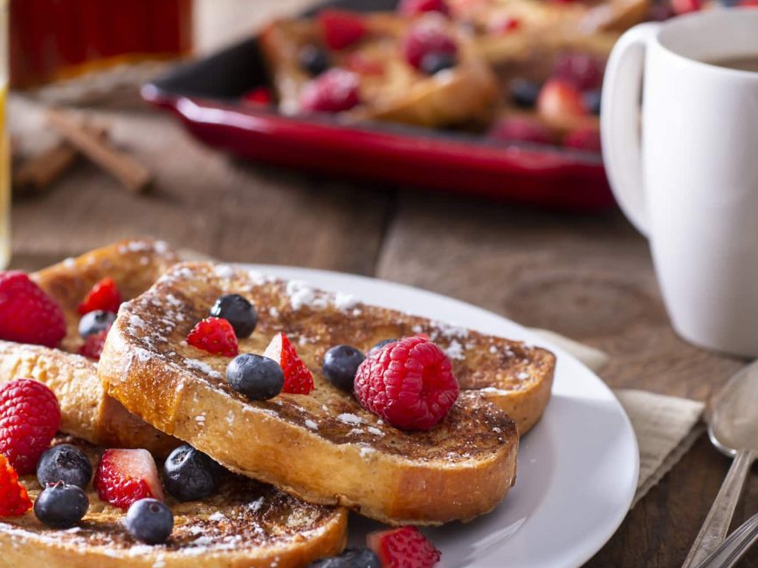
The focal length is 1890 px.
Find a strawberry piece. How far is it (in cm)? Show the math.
Position in the image: (403, 553)
Edges: (367, 537), (432, 566)
Span in the image = √((432 − 367)² + (566 − 537)²) = 71 px
Physical span ≈ 1.8 cm
Distance from the camera = focal length × physical span ÷ span in the image = 1890 × 1.8 ÷ 71 = 47.9 cm
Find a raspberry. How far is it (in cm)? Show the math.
Position in the image: (406, 384)
Edges: (356, 373), (458, 392)
Span in the image = √((458 − 356)² + (392 − 373)²) = 104 px
Physical span ≈ 2.7 cm
Distance from the camera = focal length × physical span ÷ span in the image = 1890 × 2.7 ÷ 104 = 49.1 cm
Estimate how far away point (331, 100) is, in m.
0.793
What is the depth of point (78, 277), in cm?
59.5
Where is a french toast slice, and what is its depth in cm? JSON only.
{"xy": [96, 549], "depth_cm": 45.2}
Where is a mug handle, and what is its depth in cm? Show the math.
Position in the image: (625, 122)
Edges: (625, 32), (630, 221)
Span in the image = √((630 − 625)² + (221 − 32)²) = 189 px
Physical span ≈ 6.5 cm
Distance from the camera = focal length × physical span ÷ span in the image = 1890 × 6.5 ÷ 189 = 65.0 cm
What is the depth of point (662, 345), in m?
0.640
